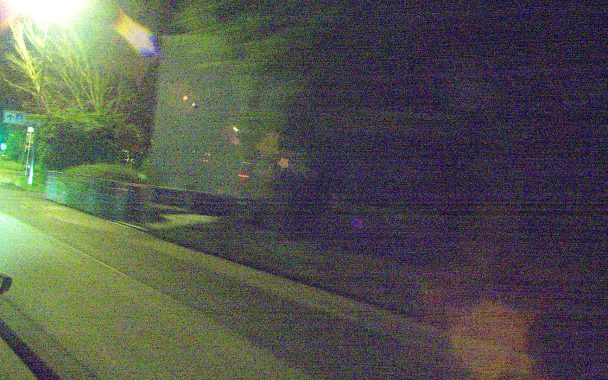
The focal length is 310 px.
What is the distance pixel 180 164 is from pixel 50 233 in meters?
7.63

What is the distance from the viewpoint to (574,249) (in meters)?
11.4

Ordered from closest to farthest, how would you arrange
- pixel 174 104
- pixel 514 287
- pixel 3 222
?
1. pixel 514 287
2. pixel 3 222
3. pixel 174 104

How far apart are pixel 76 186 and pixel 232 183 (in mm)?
5292

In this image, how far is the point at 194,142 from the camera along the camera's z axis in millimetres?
13489

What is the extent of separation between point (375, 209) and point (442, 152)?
336cm

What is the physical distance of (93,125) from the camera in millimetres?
16733

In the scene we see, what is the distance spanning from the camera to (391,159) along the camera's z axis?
39.0ft

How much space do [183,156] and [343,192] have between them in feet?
23.3

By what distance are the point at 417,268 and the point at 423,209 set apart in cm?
577

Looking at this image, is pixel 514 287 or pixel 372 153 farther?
pixel 372 153

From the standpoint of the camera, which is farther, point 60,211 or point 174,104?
point 174,104

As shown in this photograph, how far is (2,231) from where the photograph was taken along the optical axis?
6071 millimetres

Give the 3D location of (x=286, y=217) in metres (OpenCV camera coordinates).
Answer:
(-0.52, 0.49, 8.56)

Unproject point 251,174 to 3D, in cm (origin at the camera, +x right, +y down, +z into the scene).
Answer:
(-222, -96, 1294)

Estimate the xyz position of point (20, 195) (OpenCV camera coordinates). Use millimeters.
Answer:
(-11424, -125, 12512)

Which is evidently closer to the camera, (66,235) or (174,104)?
(66,235)

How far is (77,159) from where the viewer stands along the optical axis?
1652 cm

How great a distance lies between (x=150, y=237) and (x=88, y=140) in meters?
12.7

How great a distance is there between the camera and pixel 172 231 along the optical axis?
290 inches

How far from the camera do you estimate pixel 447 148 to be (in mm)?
10129

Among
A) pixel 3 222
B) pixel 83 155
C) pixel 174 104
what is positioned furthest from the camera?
pixel 83 155

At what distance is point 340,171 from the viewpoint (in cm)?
1228
